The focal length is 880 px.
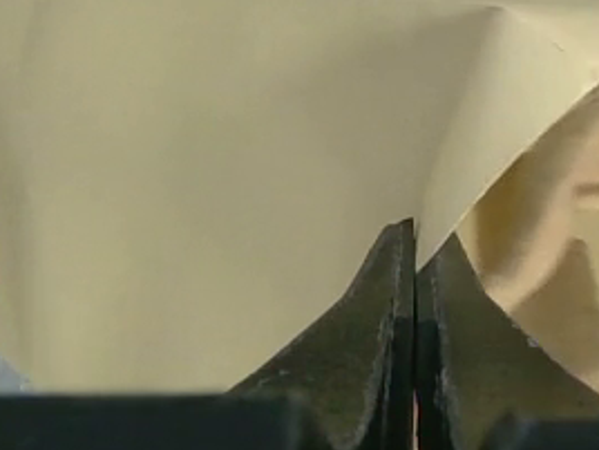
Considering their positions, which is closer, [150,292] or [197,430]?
[197,430]

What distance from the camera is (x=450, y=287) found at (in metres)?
0.110

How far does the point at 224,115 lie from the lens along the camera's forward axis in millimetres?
187

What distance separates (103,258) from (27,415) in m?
0.185

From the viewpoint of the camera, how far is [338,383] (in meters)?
0.084

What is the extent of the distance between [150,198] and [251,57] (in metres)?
0.044

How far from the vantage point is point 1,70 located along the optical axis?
242mm

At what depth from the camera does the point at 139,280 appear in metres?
0.209

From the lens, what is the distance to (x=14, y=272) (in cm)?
24.7

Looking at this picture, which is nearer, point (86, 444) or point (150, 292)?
point (86, 444)

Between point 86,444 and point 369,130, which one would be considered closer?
point 86,444

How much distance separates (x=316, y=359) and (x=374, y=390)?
10mm

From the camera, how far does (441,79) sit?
14.8cm

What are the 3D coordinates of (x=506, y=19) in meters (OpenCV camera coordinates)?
(0.035, -0.035, 0.143)

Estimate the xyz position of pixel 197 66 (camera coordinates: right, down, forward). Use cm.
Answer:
(-2.1, -3.4, 19.1)

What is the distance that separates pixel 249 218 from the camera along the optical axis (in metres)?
0.183

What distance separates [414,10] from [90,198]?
0.332ft

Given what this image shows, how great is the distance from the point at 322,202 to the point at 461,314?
70 mm

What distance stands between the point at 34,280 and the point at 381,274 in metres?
0.144

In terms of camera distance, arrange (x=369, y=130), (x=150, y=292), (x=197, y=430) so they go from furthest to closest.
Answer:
(x=150, y=292), (x=369, y=130), (x=197, y=430)

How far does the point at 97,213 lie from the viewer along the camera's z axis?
8.60 inches

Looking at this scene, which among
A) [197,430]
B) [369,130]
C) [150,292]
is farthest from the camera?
[150,292]

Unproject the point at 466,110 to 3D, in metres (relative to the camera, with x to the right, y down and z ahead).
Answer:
(0.028, -0.019, 0.143)
